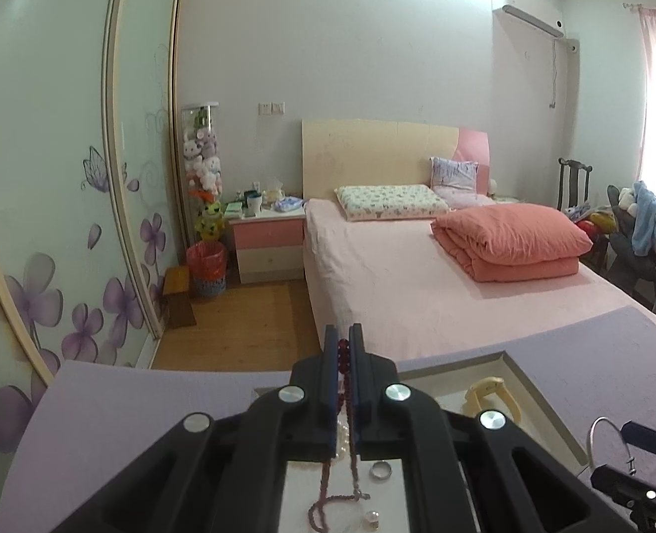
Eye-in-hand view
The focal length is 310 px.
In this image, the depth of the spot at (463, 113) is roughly 2.03 m.
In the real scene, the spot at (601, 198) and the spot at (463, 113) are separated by 1.54 m, point to point.
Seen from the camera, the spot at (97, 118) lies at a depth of 0.87 m.
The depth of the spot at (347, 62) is 1.77 m.
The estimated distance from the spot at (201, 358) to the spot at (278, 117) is 1.57 m.
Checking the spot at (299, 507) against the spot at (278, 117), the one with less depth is the spot at (299, 507).
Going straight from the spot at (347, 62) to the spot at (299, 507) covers 2.25 m.
